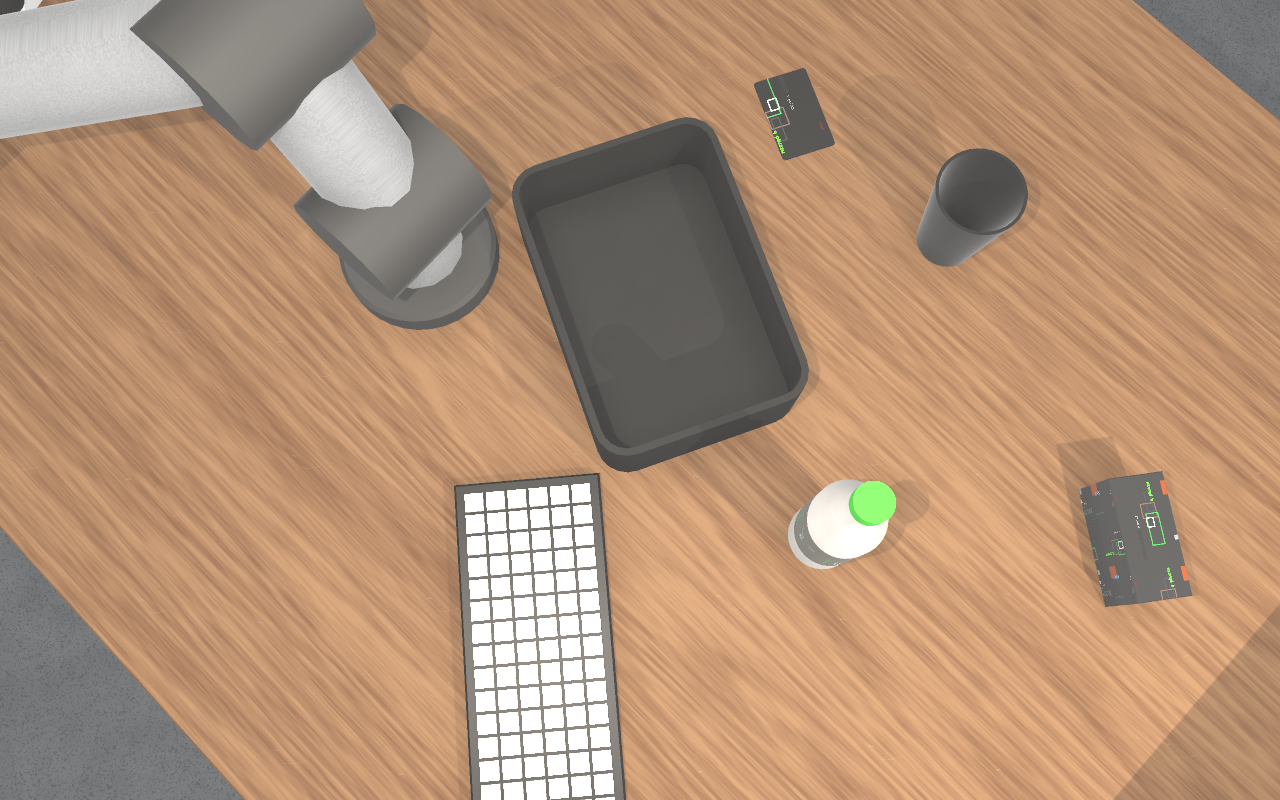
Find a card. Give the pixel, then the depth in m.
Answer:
(794,114), 1.109 m

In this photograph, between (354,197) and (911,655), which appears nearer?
(354,197)

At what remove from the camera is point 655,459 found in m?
1.008

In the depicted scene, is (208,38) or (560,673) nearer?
(208,38)

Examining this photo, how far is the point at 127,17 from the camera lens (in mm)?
767

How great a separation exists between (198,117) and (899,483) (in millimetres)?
753

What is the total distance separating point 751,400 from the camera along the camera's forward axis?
104.5cm

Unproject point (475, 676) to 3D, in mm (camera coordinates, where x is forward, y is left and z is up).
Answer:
(977, 141, -237)

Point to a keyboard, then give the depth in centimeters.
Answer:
(538, 641), 98.6 centimeters

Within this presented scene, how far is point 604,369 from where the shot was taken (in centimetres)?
105.1

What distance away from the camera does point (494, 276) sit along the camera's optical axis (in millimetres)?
1064

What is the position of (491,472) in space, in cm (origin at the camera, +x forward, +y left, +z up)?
(103.2, 13.4, -6.6)

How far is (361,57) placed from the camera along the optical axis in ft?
3.678

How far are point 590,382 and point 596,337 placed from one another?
0.043 meters

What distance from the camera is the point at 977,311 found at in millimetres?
1068

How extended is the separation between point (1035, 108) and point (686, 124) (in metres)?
0.361

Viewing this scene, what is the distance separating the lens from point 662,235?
3.541 ft

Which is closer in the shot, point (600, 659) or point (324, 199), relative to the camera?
point (324, 199)

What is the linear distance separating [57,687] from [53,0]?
116.7 cm
